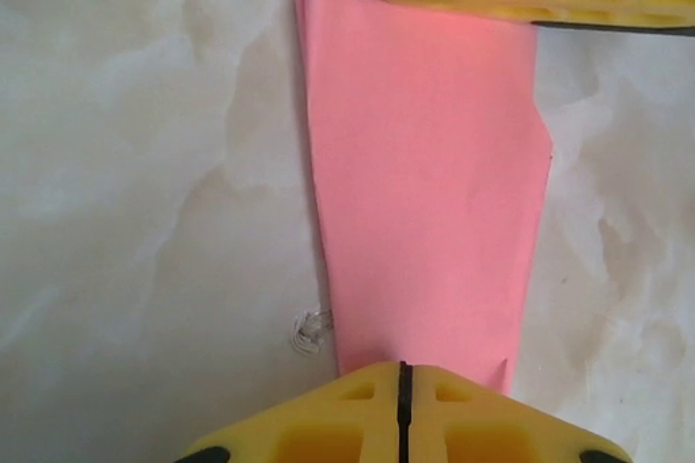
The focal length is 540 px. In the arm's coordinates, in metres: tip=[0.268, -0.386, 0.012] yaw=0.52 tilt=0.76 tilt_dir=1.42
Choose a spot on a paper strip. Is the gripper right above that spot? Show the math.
Paper strip: pixel (422, 182)
Where the gripper would land: (394, 391)
Gap right in the picture: about 0.004 m
Gap up in the picture: about 0.038 m
Picture right, in the arm's axes = (cos(yaw), sin(yaw)) = (cos(0.52), sin(0.52)) = (0.868, 0.497)
Picture up, in the arm's axes = (-sin(yaw), cos(yaw)) = (-0.497, 0.868)
Move = gap right * picture right + gap up * picture up = 0.004 * (0.868, 0.497) + 0.038 * (-0.497, 0.868) = (-0.015, 0.035) m
Target = tip + move = (0.268, -0.386) + (-0.015, 0.035) = (0.253, -0.351) m
Distance to move = sqrt((-0.015)^2 + 0.035^2) = 0.038 m
Lined up (within 0.02 m)? 0.038 >= 0.02, so no
